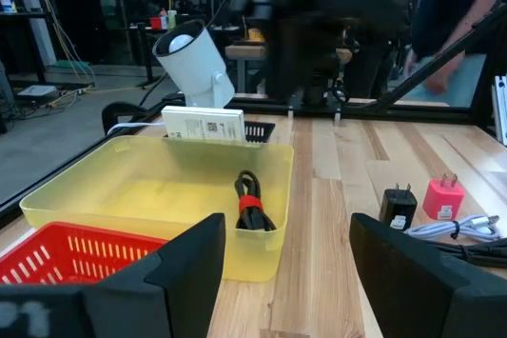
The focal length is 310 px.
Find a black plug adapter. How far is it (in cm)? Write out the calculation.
Pixel: (398, 208)
Endpoints: (383, 202), (415, 209)
Size in the image = √((415 − 383)² + (209 − 202)²) = 33 px
True size ≈ 3.5 cm
Depth = focal length × true size ÷ size in the image = 310 × 3.5 ÷ 33 = 32.9 cm
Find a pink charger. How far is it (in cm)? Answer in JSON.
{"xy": [444, 195], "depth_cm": 37.0}
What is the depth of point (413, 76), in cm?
69.2
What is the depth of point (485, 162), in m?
0.533
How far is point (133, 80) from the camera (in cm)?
511.1
